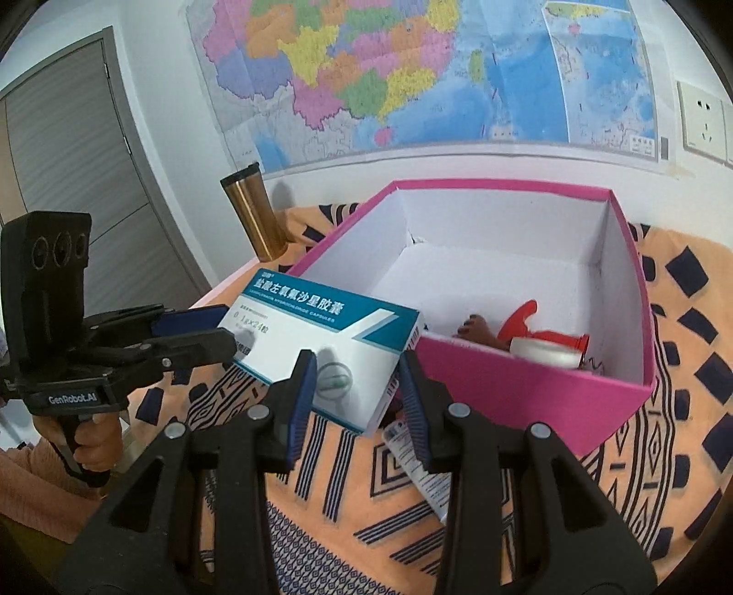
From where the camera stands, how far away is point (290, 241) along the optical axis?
62.4cm

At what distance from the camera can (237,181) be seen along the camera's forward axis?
0.468 meters

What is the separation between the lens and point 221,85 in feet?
1.688

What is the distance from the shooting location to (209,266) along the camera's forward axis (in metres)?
1.391

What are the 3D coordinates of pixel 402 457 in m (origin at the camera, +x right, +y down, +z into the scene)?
(0.034, 0.124, 0.177)

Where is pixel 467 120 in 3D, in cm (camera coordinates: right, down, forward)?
(14.7, -22.0, 30.4)

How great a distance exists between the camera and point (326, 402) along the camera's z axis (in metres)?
0.120

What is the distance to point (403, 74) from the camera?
30.8 cm

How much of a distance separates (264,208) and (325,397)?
483 millimetres

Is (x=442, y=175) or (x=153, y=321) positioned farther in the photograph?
(x=442, y=175)

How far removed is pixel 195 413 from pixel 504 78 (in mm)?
552

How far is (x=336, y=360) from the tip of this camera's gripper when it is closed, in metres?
0.011

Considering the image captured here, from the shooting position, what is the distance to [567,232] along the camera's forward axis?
0.262 m

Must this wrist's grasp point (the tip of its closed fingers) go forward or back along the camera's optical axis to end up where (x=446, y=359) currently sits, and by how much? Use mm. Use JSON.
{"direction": "forward", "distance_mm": 24}

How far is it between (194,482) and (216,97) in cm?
81.3

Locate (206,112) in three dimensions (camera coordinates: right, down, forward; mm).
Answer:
(-431, -507, 616)

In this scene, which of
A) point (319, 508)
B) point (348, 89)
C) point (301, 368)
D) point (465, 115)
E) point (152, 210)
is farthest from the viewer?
point (152, 210)

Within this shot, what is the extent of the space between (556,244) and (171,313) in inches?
15.59

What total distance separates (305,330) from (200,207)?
1144 mm

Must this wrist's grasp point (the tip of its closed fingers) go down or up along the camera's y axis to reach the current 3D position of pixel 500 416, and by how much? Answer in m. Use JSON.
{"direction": "down", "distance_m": 0.051}

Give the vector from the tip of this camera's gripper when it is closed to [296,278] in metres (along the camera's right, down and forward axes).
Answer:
(-0.038, -0.042, 0.042)

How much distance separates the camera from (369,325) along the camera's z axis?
0.135m

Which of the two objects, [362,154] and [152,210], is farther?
[152,210]

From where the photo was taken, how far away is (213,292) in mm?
527

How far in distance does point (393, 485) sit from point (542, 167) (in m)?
0.384

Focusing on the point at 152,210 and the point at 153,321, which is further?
the point at 152,210

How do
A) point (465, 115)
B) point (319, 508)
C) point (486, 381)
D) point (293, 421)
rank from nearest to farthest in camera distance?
point (293, 421), point (486, 381), point (319, 508), point (465, 115)
